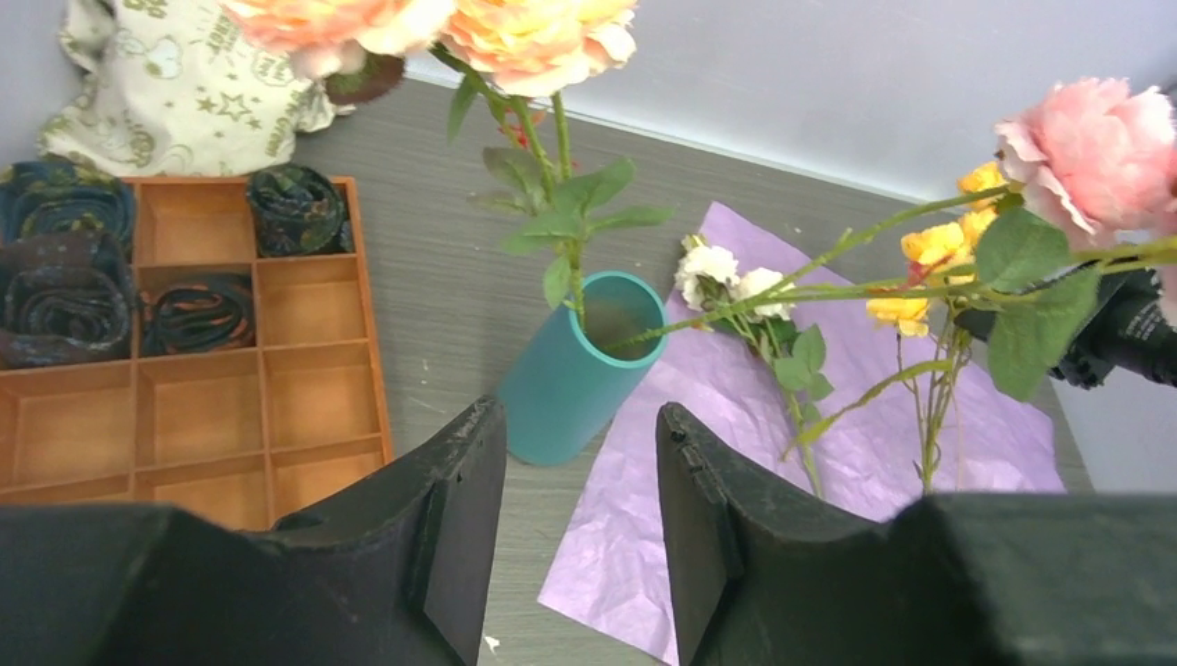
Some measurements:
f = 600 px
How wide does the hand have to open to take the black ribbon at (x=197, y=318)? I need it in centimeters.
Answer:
Around 7.8 cm, I'd say.
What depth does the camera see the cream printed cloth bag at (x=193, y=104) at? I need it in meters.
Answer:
It's about 0.515 m away.
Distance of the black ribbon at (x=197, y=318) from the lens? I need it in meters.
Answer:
About 0.448 m from the camera.
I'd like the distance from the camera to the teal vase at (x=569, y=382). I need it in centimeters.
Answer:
Estimated at 40.8 cm.
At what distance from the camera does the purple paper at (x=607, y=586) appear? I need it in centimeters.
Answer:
That's 52.1 cm.
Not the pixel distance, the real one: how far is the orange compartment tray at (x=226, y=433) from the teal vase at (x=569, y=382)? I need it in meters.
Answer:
I get 0.292 m.
